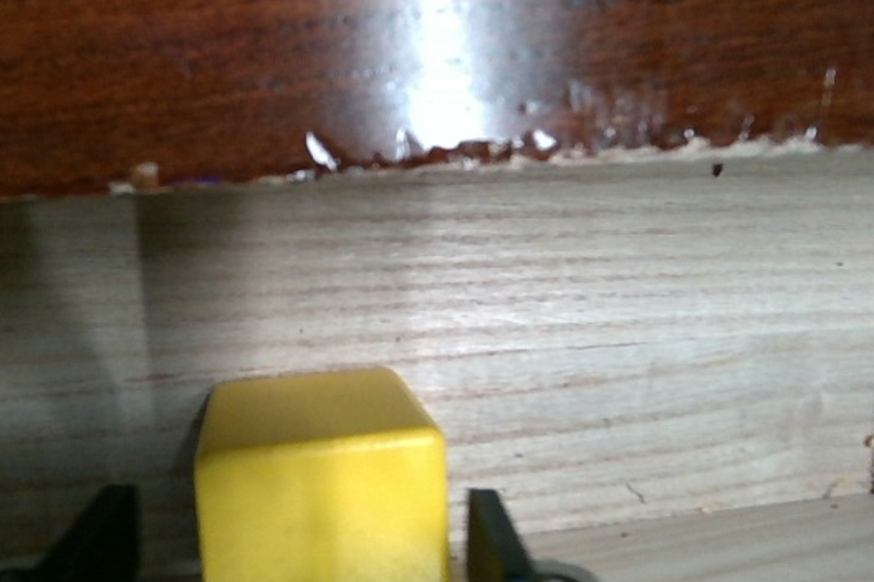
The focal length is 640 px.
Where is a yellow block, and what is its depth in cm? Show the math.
Position in the image: (318, 467)
Edge pixels: (199, 531), (446, 511)
Apparent size = √((446 − 199)² + (531 − 511)²) = 248 px
Real size ≈ 4.9 cm
Depth = focal length × real size ÷ apparent size = 640 × 4.9 ÷ 248 = 12.6 cm
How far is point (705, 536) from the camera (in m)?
0.186
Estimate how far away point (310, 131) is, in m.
0.078
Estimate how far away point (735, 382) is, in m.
0.190
